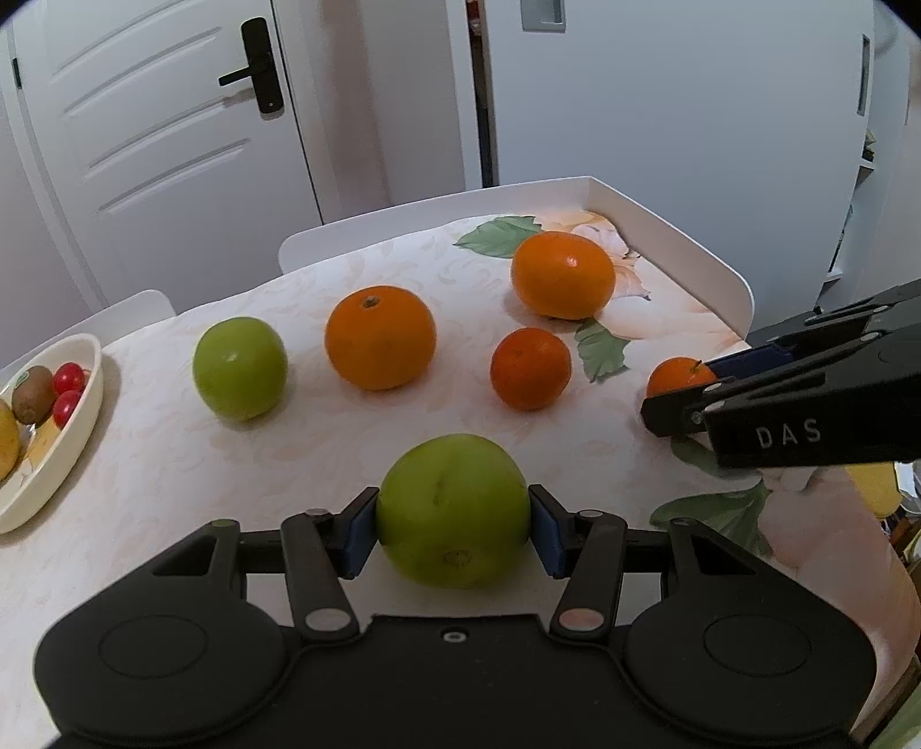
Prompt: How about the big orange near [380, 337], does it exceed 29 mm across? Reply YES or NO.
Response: YES

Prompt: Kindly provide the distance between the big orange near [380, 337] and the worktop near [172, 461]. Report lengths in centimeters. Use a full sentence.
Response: Measured in 3D, the distance from the big orange near [380, 337] to the worktop near [172, 461] is 13.9 cm.

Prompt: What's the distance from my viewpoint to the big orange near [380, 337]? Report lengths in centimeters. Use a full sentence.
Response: Measured from the camera, the big orange near [380, 337] is 20.1 cm away.

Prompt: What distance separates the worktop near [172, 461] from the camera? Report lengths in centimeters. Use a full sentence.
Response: From where the picture was taken, the worktop near [172, 461] is about 20.2 cm away.

